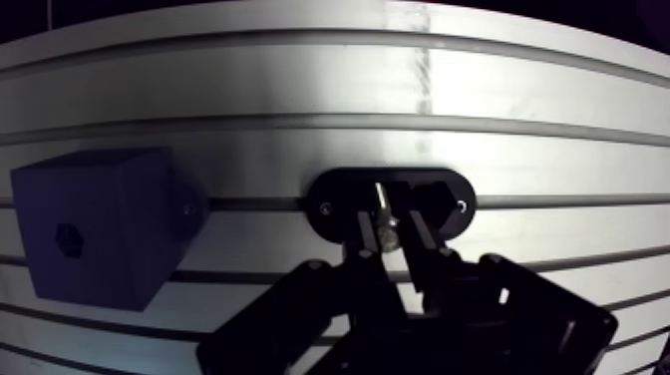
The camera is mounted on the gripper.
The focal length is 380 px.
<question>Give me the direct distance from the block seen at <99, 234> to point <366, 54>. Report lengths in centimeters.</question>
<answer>17.4</answer>
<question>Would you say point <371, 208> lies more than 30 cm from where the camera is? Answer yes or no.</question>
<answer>No.</answer>
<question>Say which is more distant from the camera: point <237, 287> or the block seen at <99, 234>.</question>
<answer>point <237, 287></answer>
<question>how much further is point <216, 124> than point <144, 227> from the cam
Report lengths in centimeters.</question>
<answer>4.4</answer>
